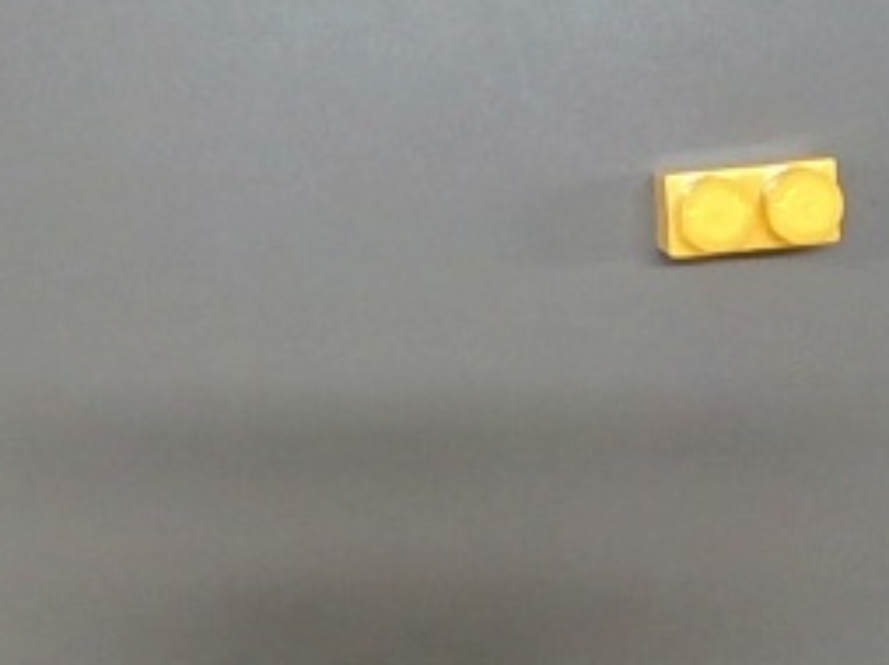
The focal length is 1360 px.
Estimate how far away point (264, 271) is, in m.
0.541
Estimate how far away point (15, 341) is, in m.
0.550
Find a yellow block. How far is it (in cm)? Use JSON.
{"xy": [740, 208], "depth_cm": 48.5}
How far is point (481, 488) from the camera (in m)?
0.554
